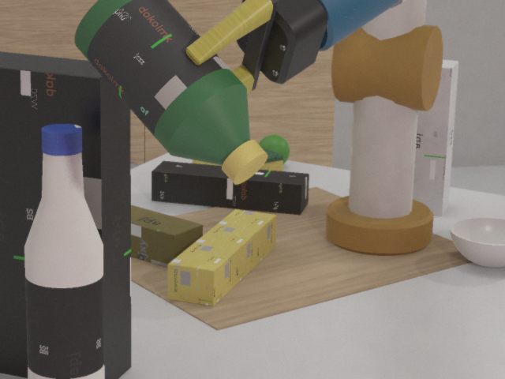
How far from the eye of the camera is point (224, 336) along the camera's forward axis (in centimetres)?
122.0

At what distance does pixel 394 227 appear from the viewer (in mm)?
1420

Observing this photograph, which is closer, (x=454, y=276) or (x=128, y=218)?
(x=128, y=218)

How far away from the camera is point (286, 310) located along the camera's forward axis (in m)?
1.279

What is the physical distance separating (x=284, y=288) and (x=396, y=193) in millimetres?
184

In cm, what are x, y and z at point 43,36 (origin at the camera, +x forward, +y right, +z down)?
(288.4, -44.7, -32.7)

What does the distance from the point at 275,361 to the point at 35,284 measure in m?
0.252

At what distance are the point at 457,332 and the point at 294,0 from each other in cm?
43.6

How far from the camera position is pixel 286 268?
138.8 centimetres

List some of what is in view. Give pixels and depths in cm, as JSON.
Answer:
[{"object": "box", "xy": [221, 257], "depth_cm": 130.6}]

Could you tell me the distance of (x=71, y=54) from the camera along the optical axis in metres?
2.908

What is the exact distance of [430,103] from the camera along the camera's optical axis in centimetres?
141.9

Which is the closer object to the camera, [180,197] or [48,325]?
[48,325]

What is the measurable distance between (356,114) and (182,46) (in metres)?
0.545

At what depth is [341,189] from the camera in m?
1.658

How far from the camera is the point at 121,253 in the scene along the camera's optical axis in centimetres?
110.3

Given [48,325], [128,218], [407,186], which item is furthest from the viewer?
[407,186]

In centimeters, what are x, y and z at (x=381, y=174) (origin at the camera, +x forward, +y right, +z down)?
(142.6, 13.7, -1.5)
